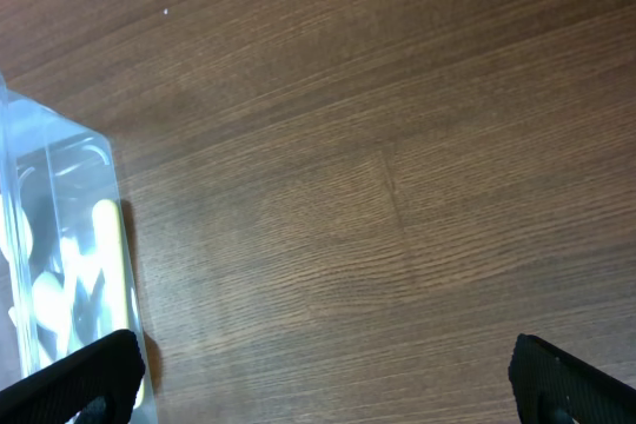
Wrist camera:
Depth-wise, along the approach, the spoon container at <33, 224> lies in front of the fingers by 20.6 cm.
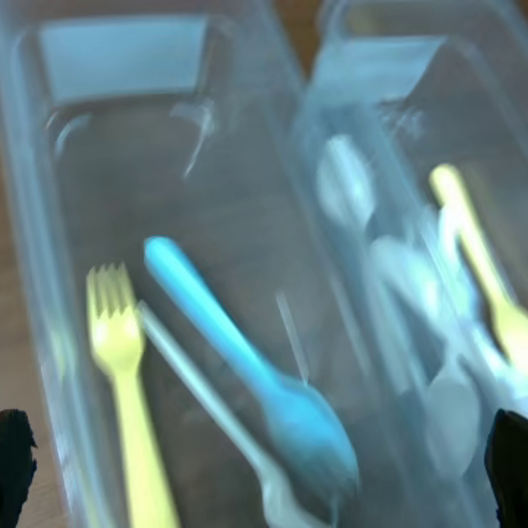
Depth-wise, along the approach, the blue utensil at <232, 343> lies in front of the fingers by 15.6 cm.
